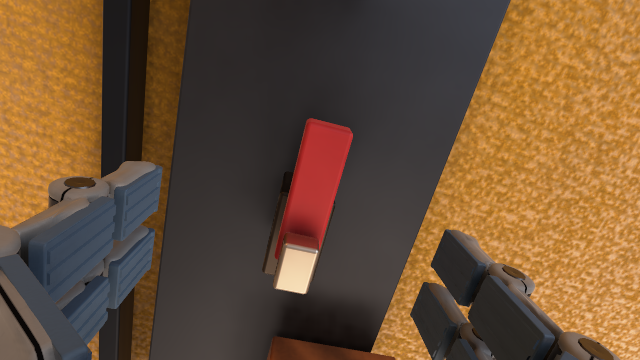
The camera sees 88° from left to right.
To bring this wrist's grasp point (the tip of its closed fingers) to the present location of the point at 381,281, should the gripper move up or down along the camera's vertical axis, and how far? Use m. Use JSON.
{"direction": "down", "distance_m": 0.040}

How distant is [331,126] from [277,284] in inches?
2.84

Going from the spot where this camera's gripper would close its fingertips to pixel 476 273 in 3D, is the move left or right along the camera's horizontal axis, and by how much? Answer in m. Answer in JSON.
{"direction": "right", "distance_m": 0.067}

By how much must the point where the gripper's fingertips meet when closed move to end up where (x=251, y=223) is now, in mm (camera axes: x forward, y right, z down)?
(64, -34, -2)

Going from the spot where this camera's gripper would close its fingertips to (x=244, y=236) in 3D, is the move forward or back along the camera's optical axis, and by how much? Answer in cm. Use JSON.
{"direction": "forward", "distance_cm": 6.7}

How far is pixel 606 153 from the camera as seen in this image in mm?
246

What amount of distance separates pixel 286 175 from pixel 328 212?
1.74 inches

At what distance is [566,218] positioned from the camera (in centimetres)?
26.3

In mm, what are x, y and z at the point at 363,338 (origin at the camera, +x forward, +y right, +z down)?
(245, 32, 116)

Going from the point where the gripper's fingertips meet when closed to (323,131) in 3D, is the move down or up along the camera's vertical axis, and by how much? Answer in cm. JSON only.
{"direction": "up", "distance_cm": 4.9}

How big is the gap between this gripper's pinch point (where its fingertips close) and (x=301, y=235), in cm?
0.6

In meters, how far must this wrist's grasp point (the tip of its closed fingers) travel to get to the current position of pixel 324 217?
0.017

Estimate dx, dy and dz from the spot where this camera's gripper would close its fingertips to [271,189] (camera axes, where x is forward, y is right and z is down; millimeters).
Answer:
(57, -20, -24)

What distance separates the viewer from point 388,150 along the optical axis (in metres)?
0.198

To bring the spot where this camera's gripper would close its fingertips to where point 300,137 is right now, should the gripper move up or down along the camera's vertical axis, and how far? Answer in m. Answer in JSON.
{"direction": "up", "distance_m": 0.054}

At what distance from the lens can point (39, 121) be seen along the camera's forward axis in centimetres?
22.5

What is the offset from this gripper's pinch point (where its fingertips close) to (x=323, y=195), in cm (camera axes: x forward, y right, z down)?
(-0.1, 1.1, -2.3)

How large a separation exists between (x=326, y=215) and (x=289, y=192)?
19 millimetres

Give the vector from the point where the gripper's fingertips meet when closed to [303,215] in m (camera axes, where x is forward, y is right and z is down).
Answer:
(0.002, 0.002, -0.014)

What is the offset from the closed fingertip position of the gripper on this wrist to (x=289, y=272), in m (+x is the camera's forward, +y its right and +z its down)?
(-0.002, -0.004, 0.010)
